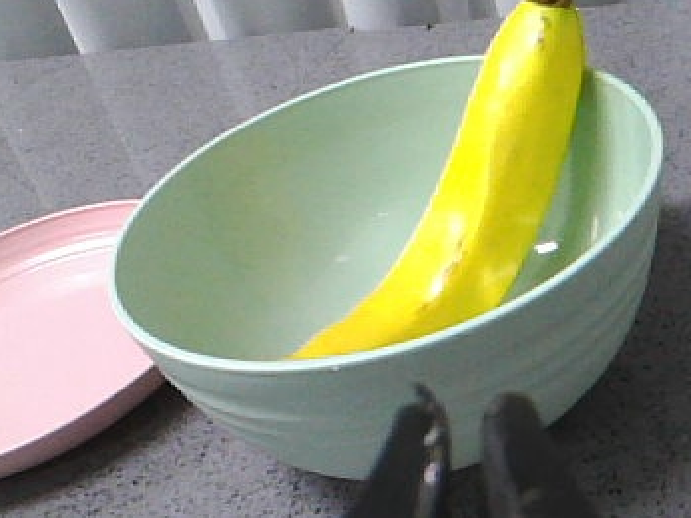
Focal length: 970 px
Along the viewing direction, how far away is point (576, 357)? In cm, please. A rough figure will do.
29 cm
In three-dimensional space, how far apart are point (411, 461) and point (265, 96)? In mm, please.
628 mm
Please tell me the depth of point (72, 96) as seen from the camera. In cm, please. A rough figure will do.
82 cm
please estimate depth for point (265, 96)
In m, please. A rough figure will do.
0.71 m
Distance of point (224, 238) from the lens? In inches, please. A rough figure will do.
16 in
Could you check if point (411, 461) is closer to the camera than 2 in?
no
